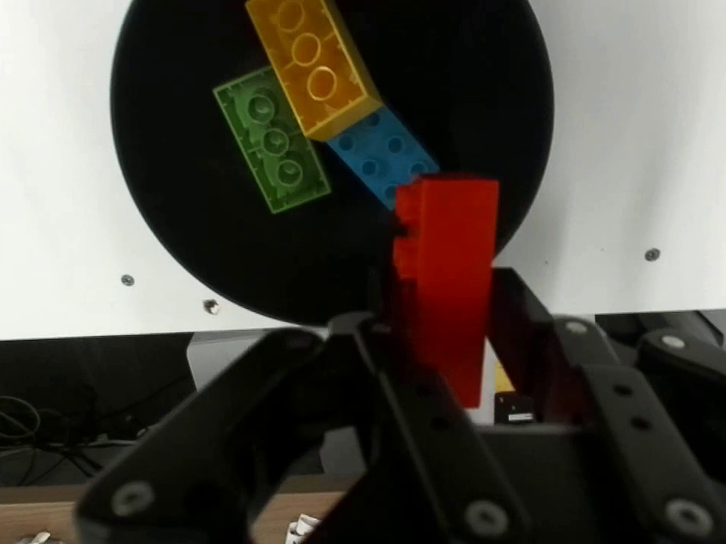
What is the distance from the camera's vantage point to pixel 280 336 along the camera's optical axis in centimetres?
11.9

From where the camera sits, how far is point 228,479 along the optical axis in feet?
0.270

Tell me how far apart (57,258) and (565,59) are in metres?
0.290

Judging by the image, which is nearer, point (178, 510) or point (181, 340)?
point (178, 510)

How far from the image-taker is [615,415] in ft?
0.300

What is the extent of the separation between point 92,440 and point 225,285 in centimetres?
146.8

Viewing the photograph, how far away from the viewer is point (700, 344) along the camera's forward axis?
12.3 centimetres

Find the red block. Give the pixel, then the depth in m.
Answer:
(457, 242), 0.148 m

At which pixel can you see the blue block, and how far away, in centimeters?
(379, 150), 25.6 centimeters

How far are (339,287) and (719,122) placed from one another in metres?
0.199

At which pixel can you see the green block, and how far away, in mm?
(273, 171), 261 mm

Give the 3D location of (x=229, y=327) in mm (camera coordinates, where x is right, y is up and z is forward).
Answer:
(-82, -34, 337)

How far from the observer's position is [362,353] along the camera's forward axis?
0.118 m

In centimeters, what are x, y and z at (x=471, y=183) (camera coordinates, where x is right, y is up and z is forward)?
(2.8, 2.3, 14.5)

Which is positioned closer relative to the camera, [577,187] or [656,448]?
[656,448]

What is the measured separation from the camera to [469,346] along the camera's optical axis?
0.501 ft

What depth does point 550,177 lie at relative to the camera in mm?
287

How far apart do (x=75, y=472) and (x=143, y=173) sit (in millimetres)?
1492

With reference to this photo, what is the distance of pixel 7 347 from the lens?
4.379 feet

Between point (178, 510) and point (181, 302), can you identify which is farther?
point (181, 302)

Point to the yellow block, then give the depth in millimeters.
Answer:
(313, 69), 217 millimeters

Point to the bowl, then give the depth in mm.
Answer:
(303, 264), 280 mm
